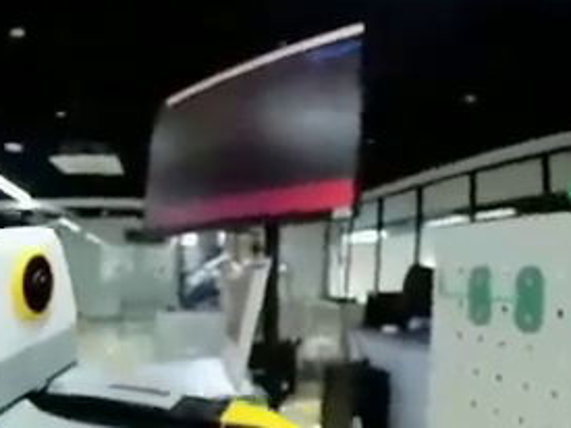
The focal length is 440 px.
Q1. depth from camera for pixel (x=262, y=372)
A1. 91.5 centimeters.

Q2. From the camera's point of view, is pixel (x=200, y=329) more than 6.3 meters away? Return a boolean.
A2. False

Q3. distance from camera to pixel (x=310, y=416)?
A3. 313.4 centimeters.

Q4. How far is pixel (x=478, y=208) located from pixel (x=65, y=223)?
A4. 505.0 centimeters.

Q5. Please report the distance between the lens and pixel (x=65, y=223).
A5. 532.9 centimeters.

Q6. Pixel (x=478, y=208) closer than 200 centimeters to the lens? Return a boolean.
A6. False

